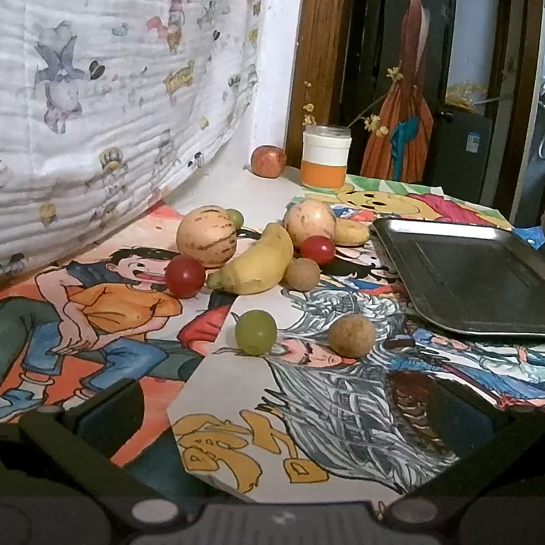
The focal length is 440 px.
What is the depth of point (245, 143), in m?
0.81
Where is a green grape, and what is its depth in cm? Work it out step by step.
Location: (255, 331)
Edges: (255, 310), (255, 355)
Span in the image = 355 - 310 = 45 px
Physical span ≈ 2.8 cm
Depth = focal length × physical span / span in the image = 440 × 2.8 / 45 = 27.4 cm
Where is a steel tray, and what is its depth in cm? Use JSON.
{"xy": [474, 280], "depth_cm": 43.0}
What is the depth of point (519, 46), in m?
2.17
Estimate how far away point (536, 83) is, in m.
2.12
